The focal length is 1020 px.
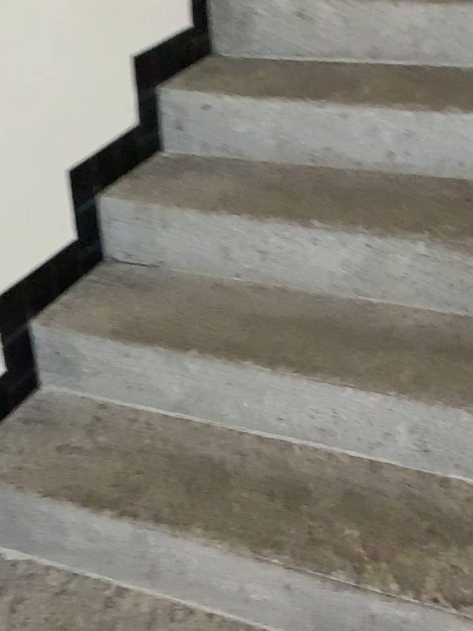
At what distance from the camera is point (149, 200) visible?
2151mm

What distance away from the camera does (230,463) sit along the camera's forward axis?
1.79m

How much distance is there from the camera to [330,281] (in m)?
1.99

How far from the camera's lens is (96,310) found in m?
2.01

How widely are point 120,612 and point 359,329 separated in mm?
656

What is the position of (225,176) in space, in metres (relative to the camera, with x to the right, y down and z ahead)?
(-0.02, -0.30, 2.22)

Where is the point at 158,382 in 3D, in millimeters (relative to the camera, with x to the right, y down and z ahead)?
(-147, 126, 1923)

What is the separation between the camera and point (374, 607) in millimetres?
1554

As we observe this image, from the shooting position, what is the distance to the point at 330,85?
2294 millimetres

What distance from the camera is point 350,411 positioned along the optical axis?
5.78ft

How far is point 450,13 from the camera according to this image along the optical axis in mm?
2338

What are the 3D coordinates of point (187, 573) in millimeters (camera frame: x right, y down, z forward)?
(-81, 425, 1688)

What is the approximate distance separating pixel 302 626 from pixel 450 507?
0.31 m

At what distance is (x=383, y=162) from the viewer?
2174mm
